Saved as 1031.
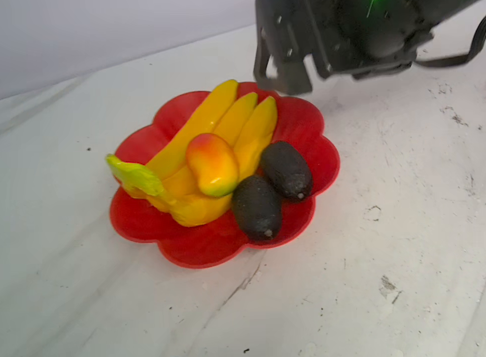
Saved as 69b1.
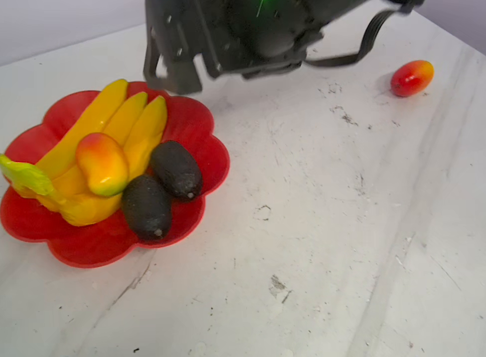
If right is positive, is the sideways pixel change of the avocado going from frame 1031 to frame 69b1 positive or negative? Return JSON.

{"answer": "negative"}

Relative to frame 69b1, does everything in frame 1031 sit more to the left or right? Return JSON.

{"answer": "right"}

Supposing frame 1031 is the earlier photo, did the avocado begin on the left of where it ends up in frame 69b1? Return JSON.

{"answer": "no"}

